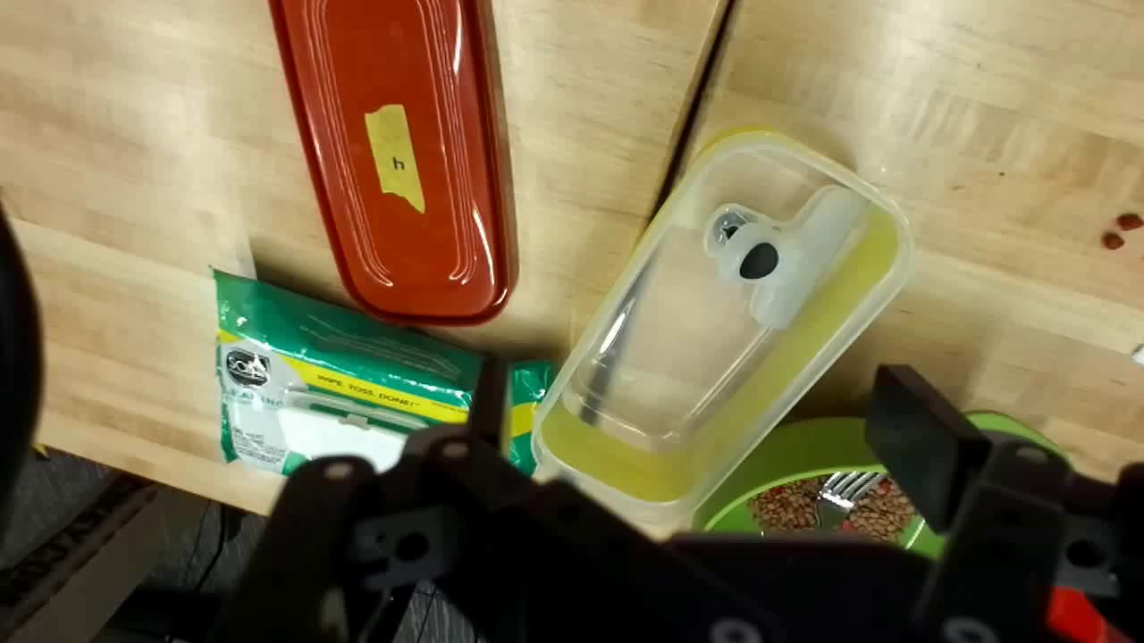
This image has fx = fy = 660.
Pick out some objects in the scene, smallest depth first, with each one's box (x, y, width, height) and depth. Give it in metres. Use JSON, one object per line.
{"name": "clear plastic container", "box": [533, 131, 380, 399], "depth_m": 0.337}
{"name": "red rectangular tray", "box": [270, 0, 246, 325], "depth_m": 0.365}
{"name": "green bowl", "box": [694, 413, 370, 144], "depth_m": 0.368}
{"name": "green wipes package", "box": [214, 271, 268, 202], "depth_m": 0.434}
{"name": "metal fork", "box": [815, 472, 70, 58], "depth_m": 0.440}

